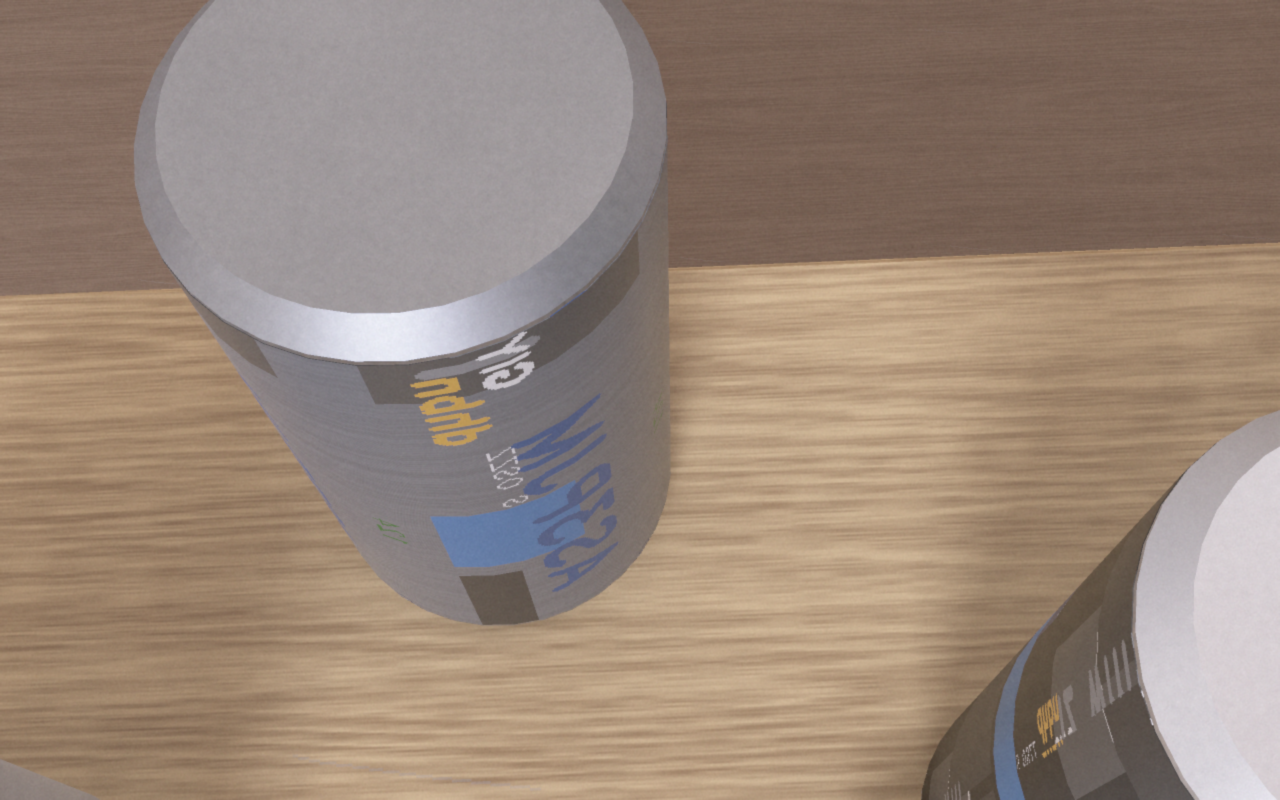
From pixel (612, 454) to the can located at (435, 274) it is 2.4 inches.
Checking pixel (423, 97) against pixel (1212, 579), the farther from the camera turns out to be pixel (423, 97).
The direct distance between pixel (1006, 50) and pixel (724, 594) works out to 37.3 inches.
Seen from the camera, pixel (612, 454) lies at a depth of 8.2 inches.
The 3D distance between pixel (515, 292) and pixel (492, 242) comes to 0.3 inches.
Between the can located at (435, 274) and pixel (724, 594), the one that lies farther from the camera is pixel (724, 594).
